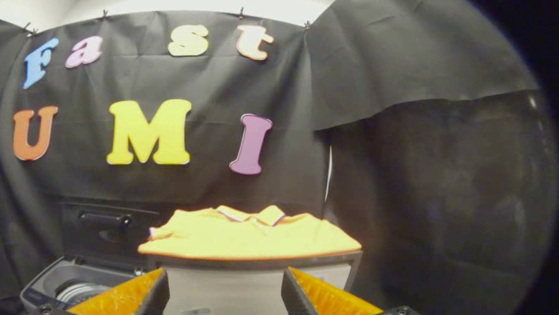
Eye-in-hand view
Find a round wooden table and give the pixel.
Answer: I'd need a view that shows the round wooden table, and this one doesn't.
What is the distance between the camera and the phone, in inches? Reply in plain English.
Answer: I can't tell, because I don't see any phone.
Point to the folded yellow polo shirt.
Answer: <250, 234>
